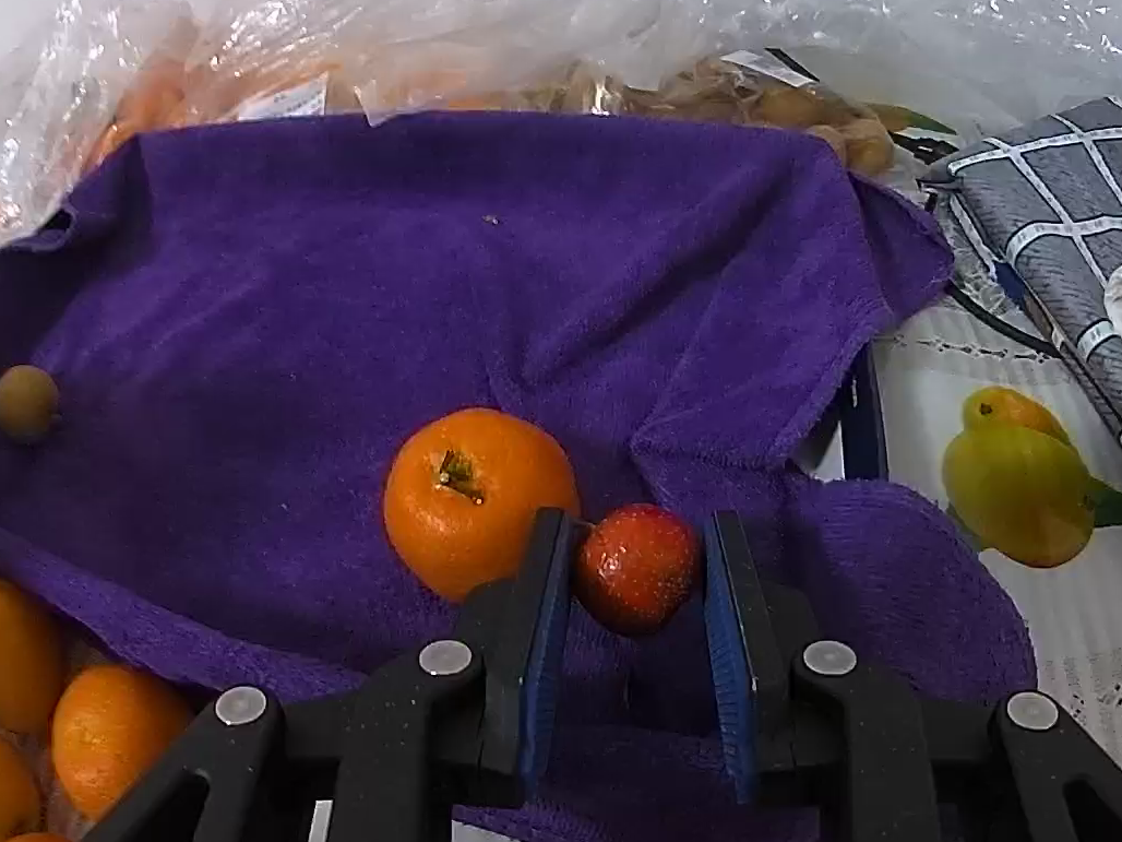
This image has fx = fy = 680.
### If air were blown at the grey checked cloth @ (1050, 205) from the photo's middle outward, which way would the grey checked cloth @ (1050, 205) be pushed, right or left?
Right.

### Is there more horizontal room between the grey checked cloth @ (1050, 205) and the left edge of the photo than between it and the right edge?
Yes.

